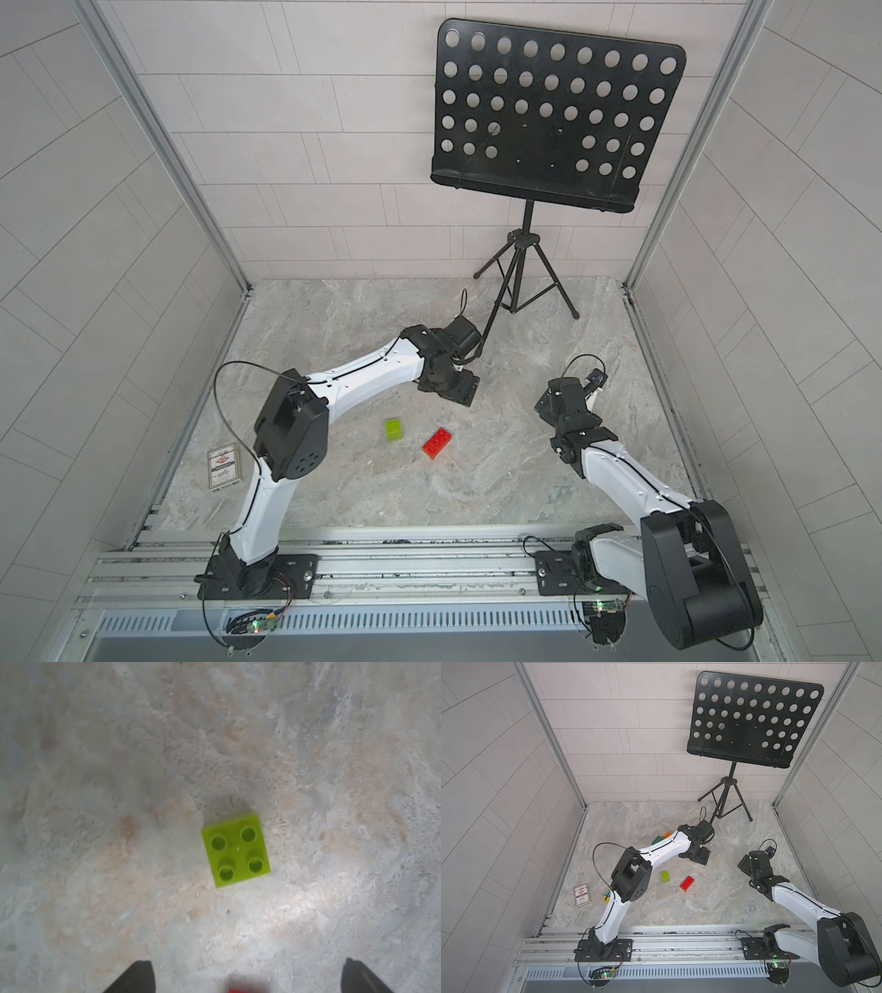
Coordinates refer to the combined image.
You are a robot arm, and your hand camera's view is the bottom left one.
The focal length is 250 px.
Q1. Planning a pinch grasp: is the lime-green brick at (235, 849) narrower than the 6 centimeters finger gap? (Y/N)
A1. Y

